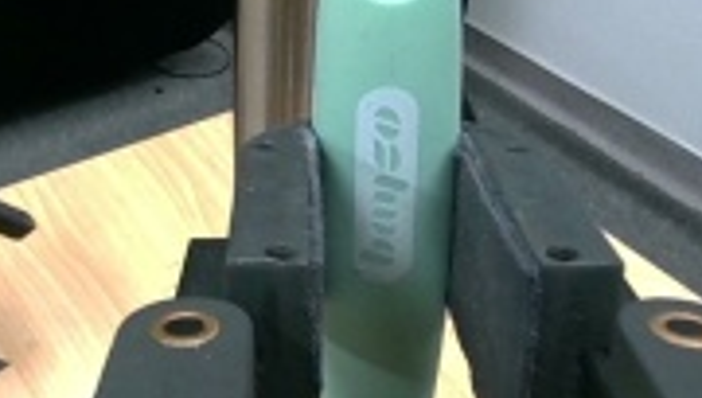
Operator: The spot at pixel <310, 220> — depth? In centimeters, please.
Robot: 8.2 centimeters
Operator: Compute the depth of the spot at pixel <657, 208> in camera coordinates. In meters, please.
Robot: 1.689 meters
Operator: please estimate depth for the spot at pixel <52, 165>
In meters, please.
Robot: 1.618 meters
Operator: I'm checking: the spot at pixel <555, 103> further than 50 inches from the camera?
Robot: Yes
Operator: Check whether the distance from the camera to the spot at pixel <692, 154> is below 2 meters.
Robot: Yes
